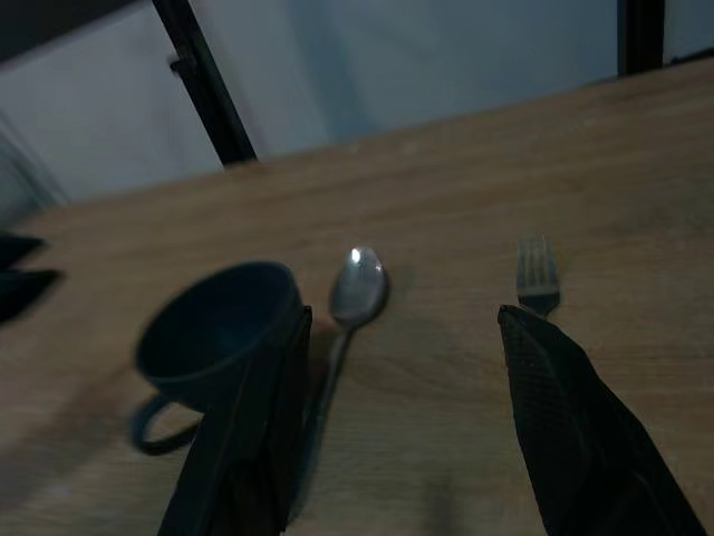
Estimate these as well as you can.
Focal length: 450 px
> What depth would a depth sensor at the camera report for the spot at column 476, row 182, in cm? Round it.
41
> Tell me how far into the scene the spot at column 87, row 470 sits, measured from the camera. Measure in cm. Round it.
26
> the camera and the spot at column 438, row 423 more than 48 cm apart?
no
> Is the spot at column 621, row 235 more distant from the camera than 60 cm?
no
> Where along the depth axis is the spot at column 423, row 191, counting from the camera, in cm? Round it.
43
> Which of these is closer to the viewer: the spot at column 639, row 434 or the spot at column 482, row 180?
spot at column 639, row 434
